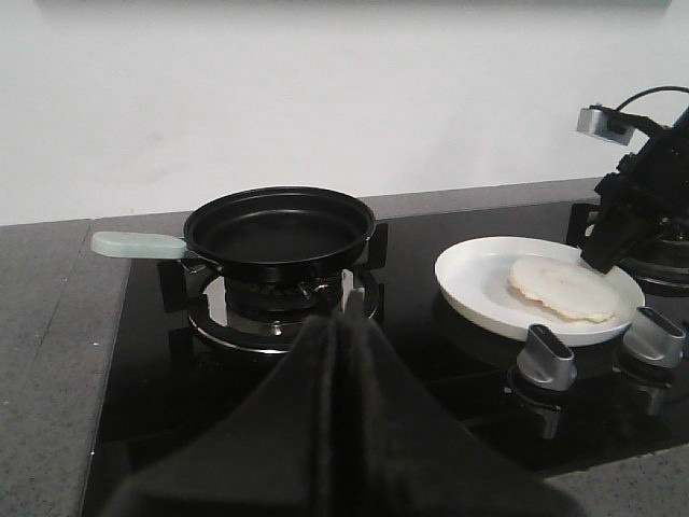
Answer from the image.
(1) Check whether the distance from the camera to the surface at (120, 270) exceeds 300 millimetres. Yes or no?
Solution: yes
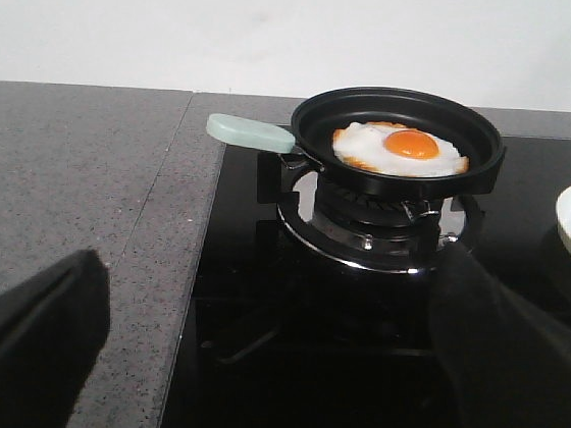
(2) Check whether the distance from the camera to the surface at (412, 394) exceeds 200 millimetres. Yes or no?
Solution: yes
